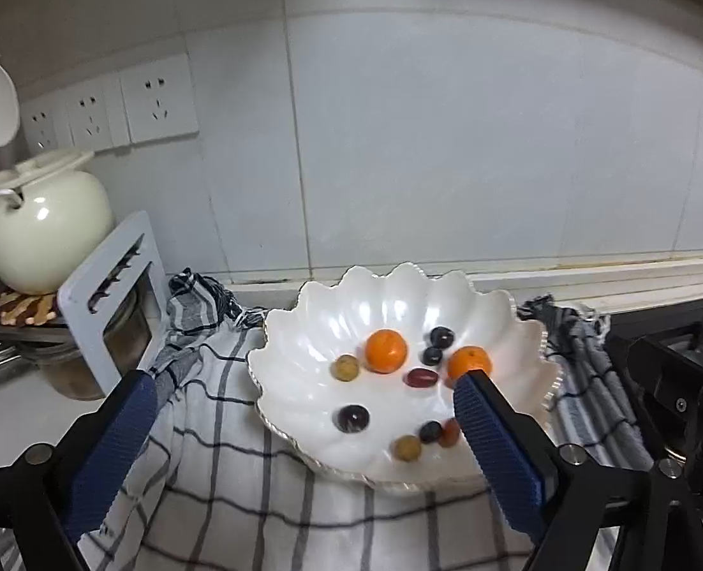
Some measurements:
The spot at pixel (58, 124) or the spot at pixel (351, 489), farther from camera?
The spot at pixel (58, 124)
depth of the spot at pixel (534, 52)
34.3 centimetres
Figure out whether the spot at pixel (241, 286) or the spot at pixel (548, 88) is nearer the camera.
The spot at pixel (548, 88)
What is the direct line distance between the spot at pixel (33, 389) and the spot at pixel (548, 88)?
72.8 centimetres
What's the distance to the spot at pixel (33, 389) from the camera position?
36.8 centimetres
What's the camera's distance to the spot at pixel (369, 48)?
34.5 centimetres
In three-dimensional space, how far apart are the spot at pixel (58, 124) and the spot at pixel (241, 286)?
32.1 centimetres
